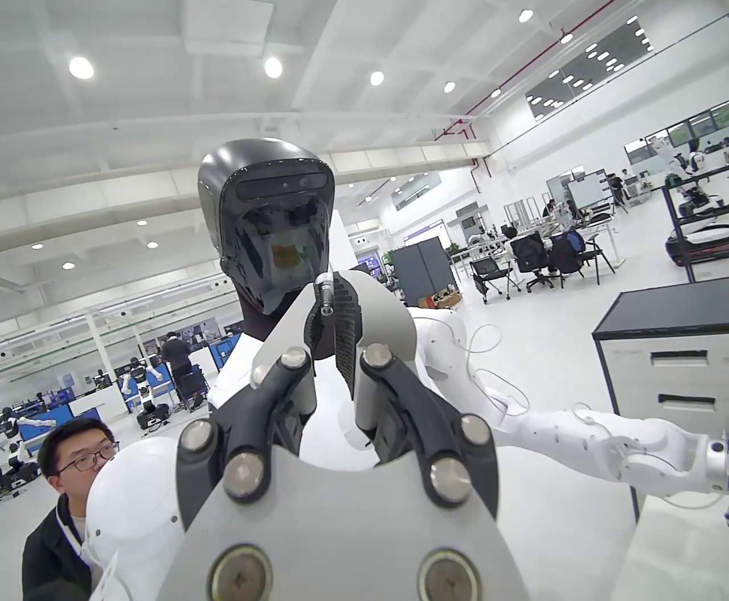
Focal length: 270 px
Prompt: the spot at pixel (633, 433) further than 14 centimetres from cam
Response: Yes.

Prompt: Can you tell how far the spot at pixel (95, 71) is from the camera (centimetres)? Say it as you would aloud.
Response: Two hundred sixty-six centimetres.

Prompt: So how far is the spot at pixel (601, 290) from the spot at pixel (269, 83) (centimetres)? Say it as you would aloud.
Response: Four hundred seventy-five centimetres.

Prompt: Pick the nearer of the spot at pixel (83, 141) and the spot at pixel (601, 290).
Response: The spot at pixel (601, 290).

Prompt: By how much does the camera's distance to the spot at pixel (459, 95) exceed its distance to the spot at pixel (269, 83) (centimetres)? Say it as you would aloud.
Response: One hundred forty-seven centimetres.

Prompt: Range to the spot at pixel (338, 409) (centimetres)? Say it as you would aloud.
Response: Thirty-one centimetres.

